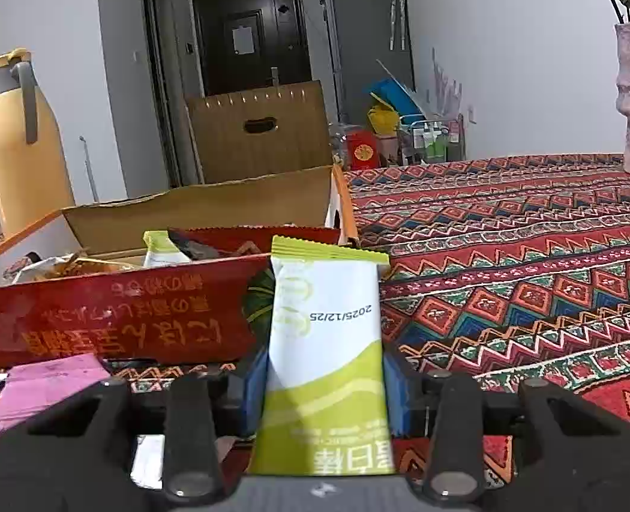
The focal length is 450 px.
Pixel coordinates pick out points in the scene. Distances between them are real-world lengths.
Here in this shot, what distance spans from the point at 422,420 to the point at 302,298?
2.66 inches

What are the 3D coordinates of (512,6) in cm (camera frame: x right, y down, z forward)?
(63.1, -80.0, 117.3)

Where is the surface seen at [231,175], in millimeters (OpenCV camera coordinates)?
(-229, -220, 1200)

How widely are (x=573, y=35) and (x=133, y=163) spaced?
2.73m

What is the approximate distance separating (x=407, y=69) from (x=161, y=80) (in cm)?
205.3

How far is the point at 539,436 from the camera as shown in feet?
0.21

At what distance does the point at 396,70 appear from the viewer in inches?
112.56

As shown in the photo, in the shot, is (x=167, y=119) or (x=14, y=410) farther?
(x=167, y=119)

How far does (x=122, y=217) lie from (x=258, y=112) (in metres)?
0.83

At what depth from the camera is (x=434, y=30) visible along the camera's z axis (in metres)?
2.13

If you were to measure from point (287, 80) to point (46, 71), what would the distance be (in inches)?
107.09

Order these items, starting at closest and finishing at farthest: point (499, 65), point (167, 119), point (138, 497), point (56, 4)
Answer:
point (138, 497)
point (499, 65)
point (56, 4)
point (167, 119)

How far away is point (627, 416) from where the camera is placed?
165 mm

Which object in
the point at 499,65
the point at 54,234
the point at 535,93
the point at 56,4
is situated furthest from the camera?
the point at 56,4

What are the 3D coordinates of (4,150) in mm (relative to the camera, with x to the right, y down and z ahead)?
(-471, -157, 543)

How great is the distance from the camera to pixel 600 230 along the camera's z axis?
1.241 feet

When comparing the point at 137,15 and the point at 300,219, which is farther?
the point at 137,15

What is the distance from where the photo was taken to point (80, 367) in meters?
0.22

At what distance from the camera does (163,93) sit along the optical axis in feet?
11.44

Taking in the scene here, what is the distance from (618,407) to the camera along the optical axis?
0.17m

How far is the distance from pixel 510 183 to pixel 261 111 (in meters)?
0.82

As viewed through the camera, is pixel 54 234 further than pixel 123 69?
No

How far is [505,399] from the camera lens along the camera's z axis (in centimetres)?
8.8
